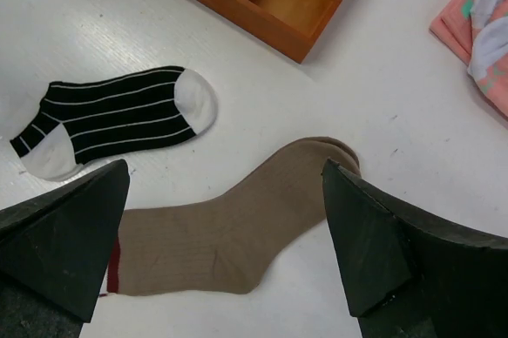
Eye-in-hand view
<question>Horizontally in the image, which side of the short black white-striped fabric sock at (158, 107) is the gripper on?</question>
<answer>Right</answer>
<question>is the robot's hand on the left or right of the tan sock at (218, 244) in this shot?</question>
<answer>Right</answer>
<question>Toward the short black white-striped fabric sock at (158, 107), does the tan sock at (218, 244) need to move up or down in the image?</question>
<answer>Up</answer>
